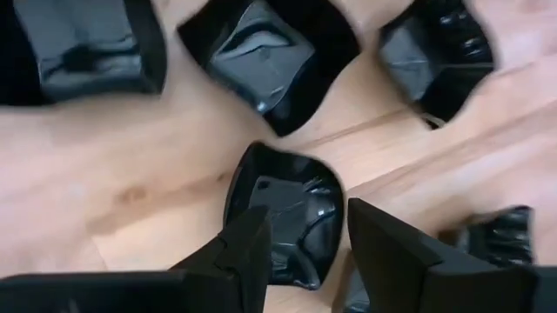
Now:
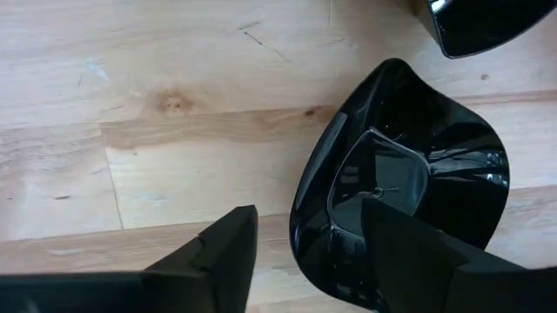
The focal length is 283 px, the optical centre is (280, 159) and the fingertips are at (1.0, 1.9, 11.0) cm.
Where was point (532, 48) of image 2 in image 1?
[340, 103]
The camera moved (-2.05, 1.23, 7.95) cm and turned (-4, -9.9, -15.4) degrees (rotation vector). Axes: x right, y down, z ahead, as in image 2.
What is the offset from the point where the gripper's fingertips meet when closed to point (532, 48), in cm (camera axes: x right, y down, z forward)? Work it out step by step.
Match in image 1: (340, 103)
Lens distortion: small
Without the rotation = (340, 103) rotated by (4, 9.9, 15.4) degrees = (411, 105)
Parallax in x = 411 − 532 = -121 px
Pixels from centre = 411 − 280 = 131 px
Depth = (focal length × move right − pixels from centre × move ahead) ÷ parallax = (283 × (-2.05) − 131 × 7.95) ÷ (-121) = (-580.15 − 1041.45) ÷ (-121) = -1621.6 ÷ (-121) = 13.4 cm
Right of the camera ≈ 12.1 cm
Down from the camera ≈ -5.4 cm
Offset = (right, down, depth) − fingertips = (12.1, -5.4, 13.4) − (1.0, 1.9, 11.0) = (11.1, -7.3, 2.4) cm
Between the fingers? no
